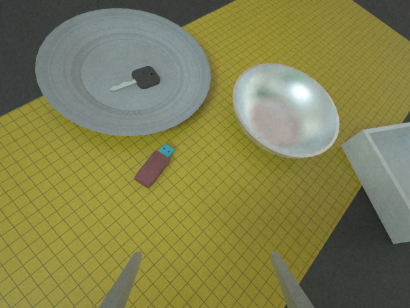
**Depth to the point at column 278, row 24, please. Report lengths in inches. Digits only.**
15.6

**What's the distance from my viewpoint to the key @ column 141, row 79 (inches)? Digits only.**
11.2

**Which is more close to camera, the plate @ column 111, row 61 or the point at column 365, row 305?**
point at column 365, row 305

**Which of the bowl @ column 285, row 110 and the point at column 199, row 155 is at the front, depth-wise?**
point at column 199, row 155

